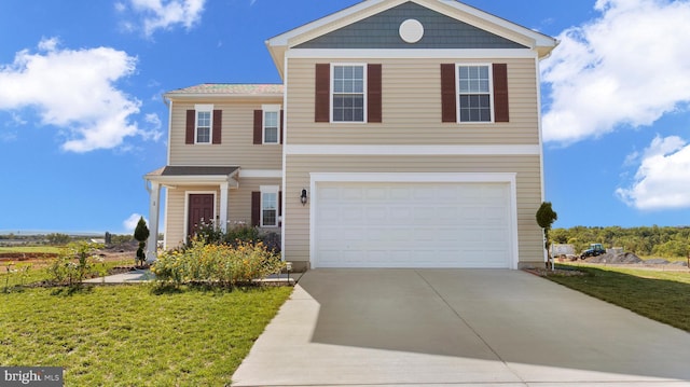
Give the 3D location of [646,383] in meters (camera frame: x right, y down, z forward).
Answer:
(2.82, 1.78, 3.97)

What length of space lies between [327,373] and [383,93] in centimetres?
848

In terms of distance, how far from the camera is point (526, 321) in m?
6.05

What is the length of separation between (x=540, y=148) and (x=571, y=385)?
27.4ft

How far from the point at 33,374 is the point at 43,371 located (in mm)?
82

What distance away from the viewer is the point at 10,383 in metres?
4.20

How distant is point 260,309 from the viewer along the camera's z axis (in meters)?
6.43

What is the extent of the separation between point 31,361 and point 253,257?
4335 millimetres

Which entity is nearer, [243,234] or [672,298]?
[672,298]

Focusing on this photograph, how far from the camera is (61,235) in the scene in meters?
24.0

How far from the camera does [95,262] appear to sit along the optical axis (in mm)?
9055

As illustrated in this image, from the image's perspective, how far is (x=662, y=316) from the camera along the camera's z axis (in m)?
6.42

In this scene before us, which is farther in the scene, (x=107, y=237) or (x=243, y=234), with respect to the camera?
(x=107, y=237)

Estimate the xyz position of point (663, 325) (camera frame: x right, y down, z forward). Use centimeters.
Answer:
(453, 187, 604)

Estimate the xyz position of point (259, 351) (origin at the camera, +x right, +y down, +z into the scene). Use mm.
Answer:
(-953, 1762, 4719)

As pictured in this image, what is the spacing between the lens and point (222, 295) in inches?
288

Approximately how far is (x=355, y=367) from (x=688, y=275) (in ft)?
40.1

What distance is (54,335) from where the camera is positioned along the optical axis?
5.29m

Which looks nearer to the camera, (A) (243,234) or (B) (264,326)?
(B) (264,326)

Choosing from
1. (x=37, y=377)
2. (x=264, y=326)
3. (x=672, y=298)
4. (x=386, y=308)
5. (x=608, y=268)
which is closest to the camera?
(x=37, y=377)

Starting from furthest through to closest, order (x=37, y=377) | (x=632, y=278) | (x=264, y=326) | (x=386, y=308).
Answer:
(x=632, y=278), (x=386, y=308), (x=264, y=326), (x=37, y=377)

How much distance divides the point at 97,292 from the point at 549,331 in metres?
7.48

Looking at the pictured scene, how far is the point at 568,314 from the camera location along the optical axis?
258 inches
